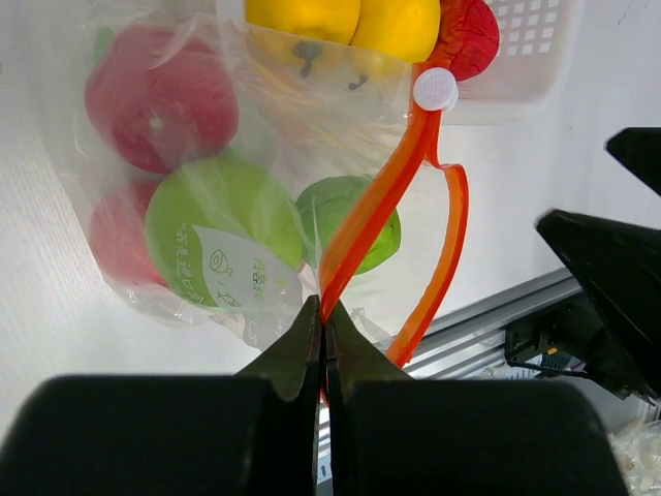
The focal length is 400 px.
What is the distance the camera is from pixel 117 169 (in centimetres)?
29.4

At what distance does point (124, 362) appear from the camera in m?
0.35

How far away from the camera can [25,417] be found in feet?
0.10

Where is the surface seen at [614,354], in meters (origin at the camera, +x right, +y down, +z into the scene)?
(0.338, 0.124, 0.478)

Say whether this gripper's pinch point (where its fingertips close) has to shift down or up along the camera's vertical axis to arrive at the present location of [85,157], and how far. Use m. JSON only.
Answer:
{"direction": "up", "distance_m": 0.087}

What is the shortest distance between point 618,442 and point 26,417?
45mm

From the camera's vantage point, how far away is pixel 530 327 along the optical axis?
549mm

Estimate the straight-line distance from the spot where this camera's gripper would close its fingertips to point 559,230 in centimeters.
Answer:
10.2

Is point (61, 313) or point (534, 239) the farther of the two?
point (534, 239)

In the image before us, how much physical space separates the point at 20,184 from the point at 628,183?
687 millimetres

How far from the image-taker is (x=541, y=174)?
47.5cm

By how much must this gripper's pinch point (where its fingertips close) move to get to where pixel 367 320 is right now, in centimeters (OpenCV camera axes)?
(4.0, 5.5, 28.6)

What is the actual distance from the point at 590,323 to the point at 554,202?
0.17m

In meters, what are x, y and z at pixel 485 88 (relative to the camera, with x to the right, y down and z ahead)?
(0.127, -0.134, 0.329)

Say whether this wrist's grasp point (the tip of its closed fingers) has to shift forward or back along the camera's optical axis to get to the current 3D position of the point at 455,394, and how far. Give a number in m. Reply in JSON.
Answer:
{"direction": "back", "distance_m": 0.117}

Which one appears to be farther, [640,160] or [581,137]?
[581,137]

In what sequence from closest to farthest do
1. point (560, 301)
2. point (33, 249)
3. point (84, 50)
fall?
1. point (84, 50)
2. point (33, 249)
3. point (560, 301)

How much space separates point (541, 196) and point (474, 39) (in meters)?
0.26

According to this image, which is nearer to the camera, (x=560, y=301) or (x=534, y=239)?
(x=534, y=239)

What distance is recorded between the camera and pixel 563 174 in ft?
1.61

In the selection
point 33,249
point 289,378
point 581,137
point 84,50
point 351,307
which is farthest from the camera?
point 581,137

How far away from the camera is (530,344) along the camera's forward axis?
1.836ft

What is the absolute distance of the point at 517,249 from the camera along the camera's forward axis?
50.0 cm

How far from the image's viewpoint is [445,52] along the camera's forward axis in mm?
306

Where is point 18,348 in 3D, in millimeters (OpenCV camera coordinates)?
(-244, 75, 309)

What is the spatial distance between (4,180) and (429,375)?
0.47m

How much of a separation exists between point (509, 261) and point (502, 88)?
0.800 feet
